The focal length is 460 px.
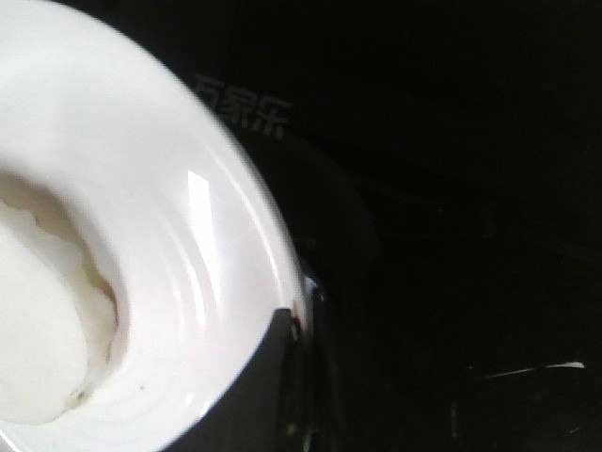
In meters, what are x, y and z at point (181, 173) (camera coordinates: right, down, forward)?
(-0.031, -0.011, 0.123)

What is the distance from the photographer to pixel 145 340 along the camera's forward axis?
0.14 meters

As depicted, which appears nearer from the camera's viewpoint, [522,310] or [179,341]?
[179,341]

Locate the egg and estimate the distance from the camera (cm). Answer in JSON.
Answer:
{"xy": [38, 330], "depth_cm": 14.3}

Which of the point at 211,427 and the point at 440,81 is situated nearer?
the point at 211,427

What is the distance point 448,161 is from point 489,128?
1.8cm

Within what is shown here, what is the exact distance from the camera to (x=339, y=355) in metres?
0.08

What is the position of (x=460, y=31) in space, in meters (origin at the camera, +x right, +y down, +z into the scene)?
(0.058, -0.065, 0.166)

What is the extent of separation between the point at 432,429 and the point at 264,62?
154mm

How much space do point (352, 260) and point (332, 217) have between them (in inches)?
0.69

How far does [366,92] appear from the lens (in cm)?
17.5

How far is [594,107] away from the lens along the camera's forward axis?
15.5 cm

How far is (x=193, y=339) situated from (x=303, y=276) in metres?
0.04

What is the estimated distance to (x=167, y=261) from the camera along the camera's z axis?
0.426ft

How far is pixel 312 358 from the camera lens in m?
0.09

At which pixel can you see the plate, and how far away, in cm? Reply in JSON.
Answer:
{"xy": [189, 198], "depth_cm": 12.4}

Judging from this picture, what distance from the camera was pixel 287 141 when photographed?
0.595 feet

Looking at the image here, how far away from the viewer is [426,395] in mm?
165

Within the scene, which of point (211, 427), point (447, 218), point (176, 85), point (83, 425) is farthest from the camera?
point (447, 218)
